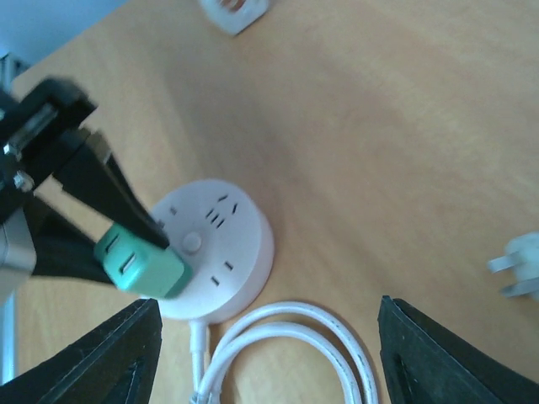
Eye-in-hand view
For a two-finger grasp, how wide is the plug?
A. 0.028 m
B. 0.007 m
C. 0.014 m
A
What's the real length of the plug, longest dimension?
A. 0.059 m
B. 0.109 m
A
